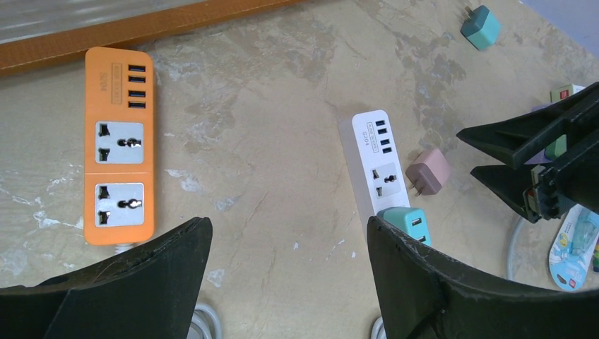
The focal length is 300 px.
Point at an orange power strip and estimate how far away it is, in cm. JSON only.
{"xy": [119, 68], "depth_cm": 24.4}
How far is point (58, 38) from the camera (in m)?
0.24
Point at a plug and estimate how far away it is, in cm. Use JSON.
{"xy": [427, 172], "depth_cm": 36.2}
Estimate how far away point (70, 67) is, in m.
0.26
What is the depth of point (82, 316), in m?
0.06
